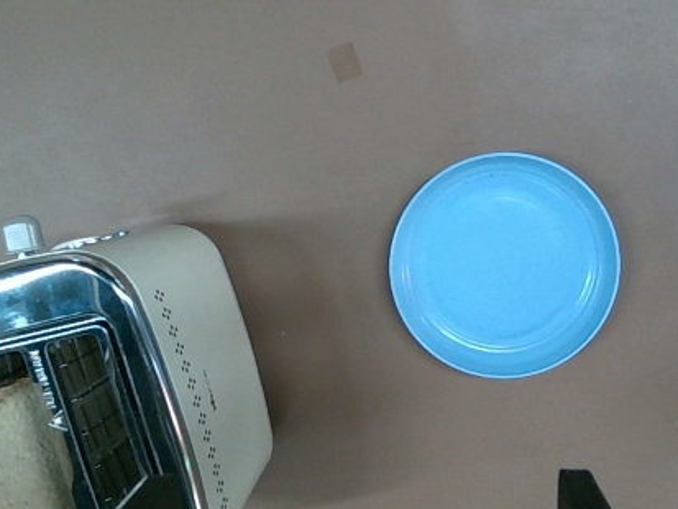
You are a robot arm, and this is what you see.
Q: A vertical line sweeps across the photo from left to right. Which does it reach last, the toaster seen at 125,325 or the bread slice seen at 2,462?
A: The toaster.
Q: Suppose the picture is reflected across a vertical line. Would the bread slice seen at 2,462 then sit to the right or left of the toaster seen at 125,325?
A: Right.
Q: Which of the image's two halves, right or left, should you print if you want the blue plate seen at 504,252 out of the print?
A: Left.
